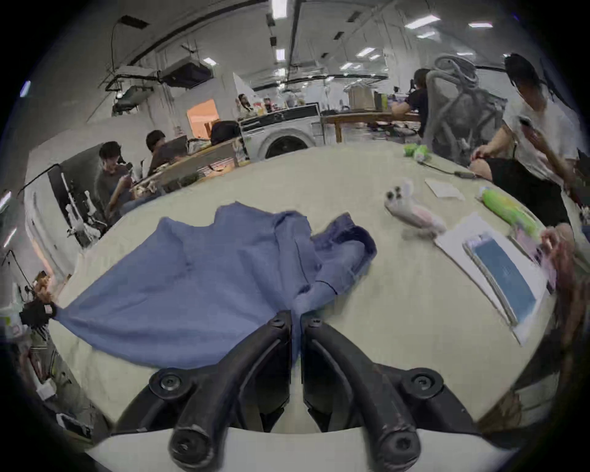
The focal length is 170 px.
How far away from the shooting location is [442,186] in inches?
12.23

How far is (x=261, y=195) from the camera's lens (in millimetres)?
466

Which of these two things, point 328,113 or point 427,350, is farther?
point 328,113

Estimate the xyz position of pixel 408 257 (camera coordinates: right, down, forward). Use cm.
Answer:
(15.0, 2.8, 19.9)

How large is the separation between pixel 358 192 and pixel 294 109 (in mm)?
1067

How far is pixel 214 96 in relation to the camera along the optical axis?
4.161m

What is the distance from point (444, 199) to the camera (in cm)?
27.6

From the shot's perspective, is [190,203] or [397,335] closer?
[397,335]

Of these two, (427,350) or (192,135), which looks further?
(192,135)

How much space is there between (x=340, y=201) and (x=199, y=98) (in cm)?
679.8

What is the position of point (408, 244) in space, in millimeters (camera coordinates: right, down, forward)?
(163, 11, 216)

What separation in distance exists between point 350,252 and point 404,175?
371mm

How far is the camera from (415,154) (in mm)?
495

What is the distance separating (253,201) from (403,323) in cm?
40.9

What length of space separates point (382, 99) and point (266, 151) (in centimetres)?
109.6

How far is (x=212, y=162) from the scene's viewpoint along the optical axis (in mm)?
1165

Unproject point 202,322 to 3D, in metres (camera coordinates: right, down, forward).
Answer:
(-0.096, 0.090, 0.151)

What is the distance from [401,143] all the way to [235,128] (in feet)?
3.895

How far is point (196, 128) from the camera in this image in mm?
4748

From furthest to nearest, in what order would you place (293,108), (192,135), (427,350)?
1. (192,135)
2. (293,108)
3. (427,350)

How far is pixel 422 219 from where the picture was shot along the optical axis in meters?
0.220

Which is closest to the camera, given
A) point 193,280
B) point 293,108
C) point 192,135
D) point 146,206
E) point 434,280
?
point 434,280

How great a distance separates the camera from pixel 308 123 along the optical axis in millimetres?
1105
